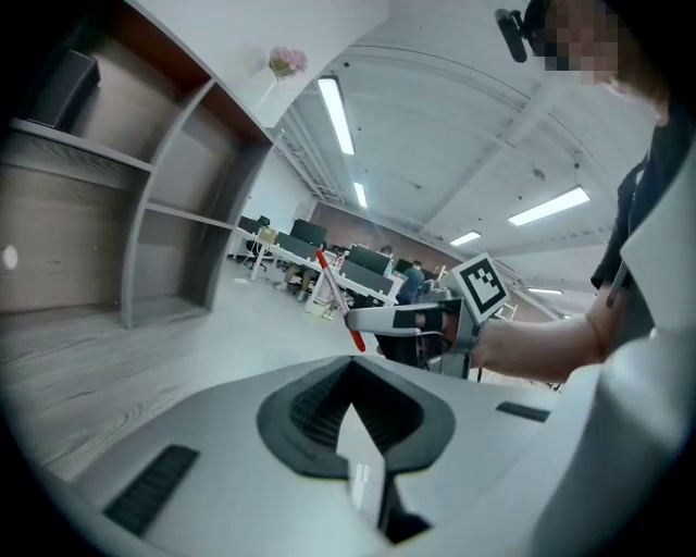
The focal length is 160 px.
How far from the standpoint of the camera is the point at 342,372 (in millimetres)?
91

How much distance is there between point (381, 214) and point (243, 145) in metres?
4.73

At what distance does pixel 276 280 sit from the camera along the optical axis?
3.15 metres

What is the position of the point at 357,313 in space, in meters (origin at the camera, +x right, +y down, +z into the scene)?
(0.005, 0.039, 0.179)

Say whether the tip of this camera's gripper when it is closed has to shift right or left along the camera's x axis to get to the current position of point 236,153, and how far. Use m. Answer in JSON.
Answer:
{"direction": "left", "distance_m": 0.353}

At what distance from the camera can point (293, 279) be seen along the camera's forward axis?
10.525 feet

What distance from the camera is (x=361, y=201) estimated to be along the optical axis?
379.5 cm

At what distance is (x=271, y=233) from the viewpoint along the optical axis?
2.38 m

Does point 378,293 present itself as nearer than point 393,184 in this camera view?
Yes

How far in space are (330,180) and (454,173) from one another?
9.373ft

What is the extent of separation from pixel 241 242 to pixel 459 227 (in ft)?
16.55

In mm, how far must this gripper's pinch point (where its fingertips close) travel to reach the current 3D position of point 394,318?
75

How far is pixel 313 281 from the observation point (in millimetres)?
2879

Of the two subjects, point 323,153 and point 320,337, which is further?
point 323,153

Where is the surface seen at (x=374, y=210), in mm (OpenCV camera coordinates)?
(667, -2062, 4652)

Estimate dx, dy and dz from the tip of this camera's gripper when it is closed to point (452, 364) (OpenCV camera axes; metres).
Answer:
(0.110, 0.048, 0.052)

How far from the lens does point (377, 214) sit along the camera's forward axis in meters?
4.68

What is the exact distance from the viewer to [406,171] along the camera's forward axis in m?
2.39

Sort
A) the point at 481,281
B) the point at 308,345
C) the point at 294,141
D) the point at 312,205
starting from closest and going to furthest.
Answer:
the point at 481,281, the point at 308,345, the point at 294,141, the point at 312,205

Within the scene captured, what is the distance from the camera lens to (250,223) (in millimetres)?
2559

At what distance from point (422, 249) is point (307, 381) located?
16.627 feet

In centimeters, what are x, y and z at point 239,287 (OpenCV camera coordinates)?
(-168.5, 12.7, 216.8)

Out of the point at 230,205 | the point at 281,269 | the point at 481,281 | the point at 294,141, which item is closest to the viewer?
the point at 481,281

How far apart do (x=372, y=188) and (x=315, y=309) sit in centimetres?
296.0

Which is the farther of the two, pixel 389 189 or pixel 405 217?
pixel 405 217

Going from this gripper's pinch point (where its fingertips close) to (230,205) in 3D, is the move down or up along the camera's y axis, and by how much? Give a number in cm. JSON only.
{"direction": "up", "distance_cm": 27.1}

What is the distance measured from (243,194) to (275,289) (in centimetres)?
253.4
